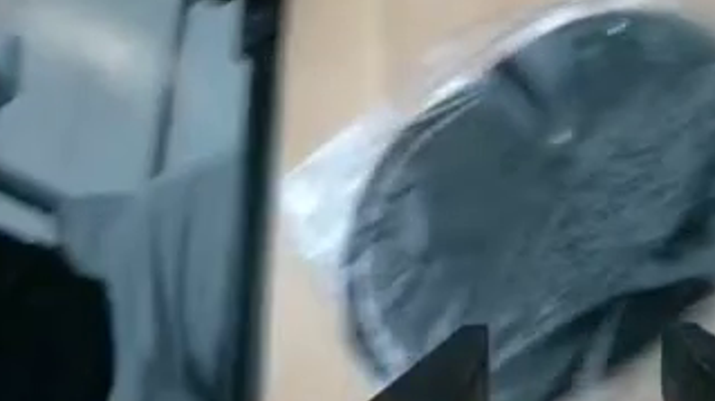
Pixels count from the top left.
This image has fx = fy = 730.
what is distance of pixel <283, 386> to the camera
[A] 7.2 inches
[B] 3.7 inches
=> A
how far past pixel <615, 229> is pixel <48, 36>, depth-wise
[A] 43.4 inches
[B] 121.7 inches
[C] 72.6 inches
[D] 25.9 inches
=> B
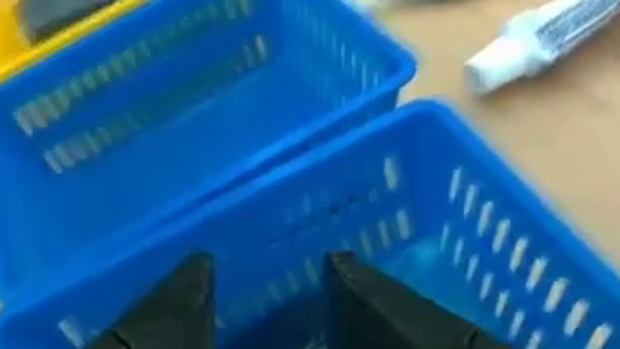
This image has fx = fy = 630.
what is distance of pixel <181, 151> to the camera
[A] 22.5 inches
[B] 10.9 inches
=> B
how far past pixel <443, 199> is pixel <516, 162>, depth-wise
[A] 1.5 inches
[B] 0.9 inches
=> A
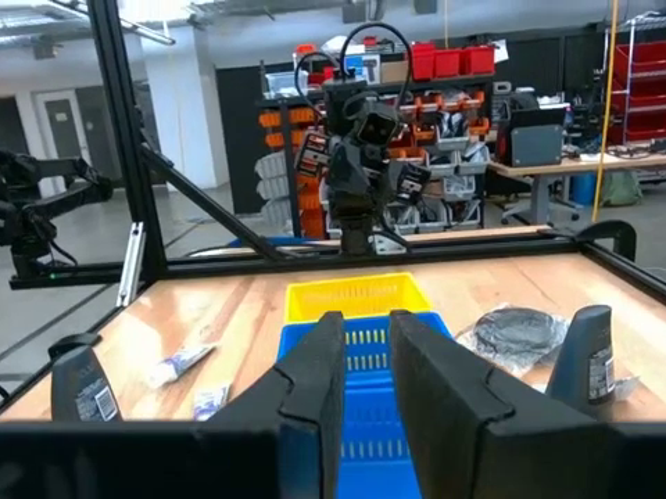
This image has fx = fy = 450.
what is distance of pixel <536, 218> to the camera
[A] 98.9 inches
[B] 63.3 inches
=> A
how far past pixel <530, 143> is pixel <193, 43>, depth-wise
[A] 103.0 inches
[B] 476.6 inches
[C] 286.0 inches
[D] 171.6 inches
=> A
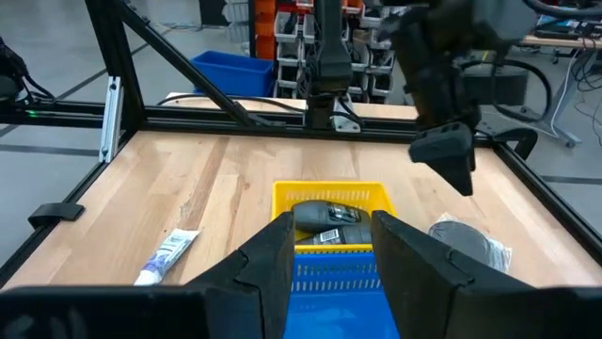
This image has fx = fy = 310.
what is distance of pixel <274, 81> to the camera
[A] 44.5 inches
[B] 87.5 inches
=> B
